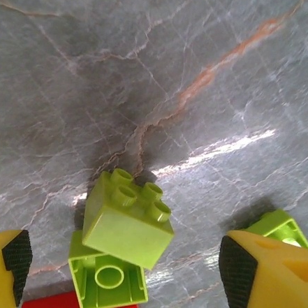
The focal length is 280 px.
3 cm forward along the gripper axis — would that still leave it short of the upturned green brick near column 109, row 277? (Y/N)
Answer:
N
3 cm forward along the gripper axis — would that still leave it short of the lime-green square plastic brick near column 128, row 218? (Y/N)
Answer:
N
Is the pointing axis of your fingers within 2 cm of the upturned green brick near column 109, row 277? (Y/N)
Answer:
N
